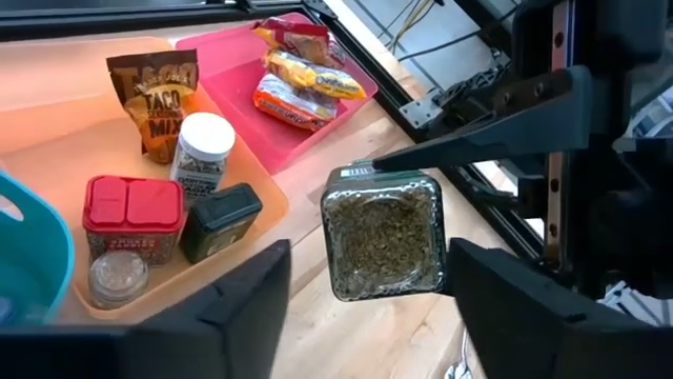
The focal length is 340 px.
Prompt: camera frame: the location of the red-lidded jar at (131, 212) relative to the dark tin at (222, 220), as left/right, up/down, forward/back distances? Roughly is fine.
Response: left by 0.06 metres, then up by 0.01 metres, then back by 0.03 metres

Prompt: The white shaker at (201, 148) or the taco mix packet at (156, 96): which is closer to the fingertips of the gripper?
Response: the white shaker

